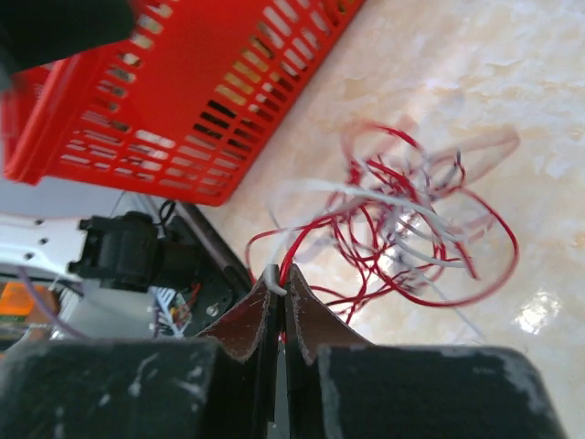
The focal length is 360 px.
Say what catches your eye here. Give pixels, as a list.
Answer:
- white strand (271, 283)

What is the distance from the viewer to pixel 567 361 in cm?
22.9

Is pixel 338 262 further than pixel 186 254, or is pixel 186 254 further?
pixel 186 254

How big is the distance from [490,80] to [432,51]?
0.233 feet

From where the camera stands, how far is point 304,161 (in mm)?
424

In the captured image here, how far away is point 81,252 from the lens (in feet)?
1.212

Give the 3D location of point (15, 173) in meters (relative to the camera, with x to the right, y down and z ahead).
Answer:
(-0.238, -0.042, 0.304)

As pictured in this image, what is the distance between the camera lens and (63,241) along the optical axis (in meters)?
0.366

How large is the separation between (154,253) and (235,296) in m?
0.108

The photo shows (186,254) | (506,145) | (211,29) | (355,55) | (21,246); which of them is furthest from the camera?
(186,254)

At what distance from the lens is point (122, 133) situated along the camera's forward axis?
0.347 meters

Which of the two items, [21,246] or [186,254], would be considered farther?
[186,254]

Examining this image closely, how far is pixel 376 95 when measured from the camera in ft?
1.250

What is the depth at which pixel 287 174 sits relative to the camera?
0.437 meters

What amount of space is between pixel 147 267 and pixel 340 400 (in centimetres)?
40.9

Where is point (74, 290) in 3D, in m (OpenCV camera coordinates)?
(-0.444, 0.138, 0.723)

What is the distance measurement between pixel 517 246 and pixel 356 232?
13.9 cm

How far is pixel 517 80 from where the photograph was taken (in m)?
0.292
